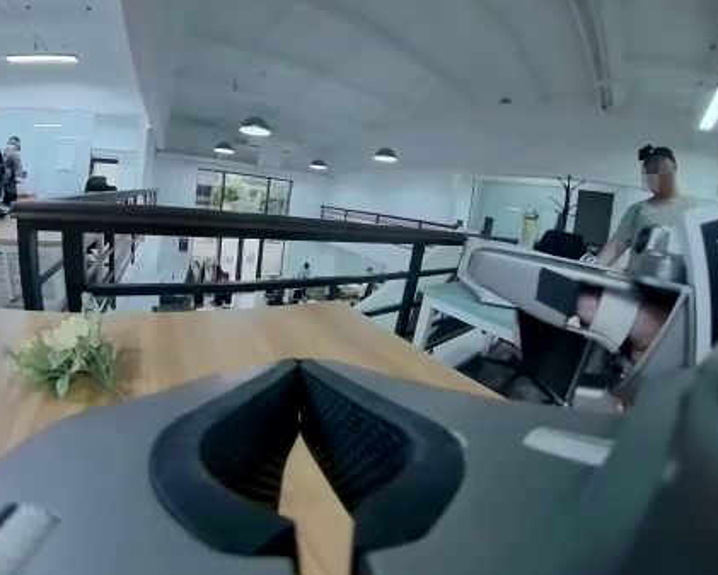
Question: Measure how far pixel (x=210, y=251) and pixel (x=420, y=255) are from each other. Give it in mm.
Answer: About 7505 mm

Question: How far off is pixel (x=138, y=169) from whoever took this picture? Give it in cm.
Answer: About 313.2 cm

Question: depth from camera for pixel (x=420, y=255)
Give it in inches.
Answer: About 52.8 in

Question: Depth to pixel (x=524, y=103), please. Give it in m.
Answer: About 3.923 m

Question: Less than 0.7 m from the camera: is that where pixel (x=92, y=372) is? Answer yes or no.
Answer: Yes

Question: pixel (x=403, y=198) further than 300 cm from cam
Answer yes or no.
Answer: Yes

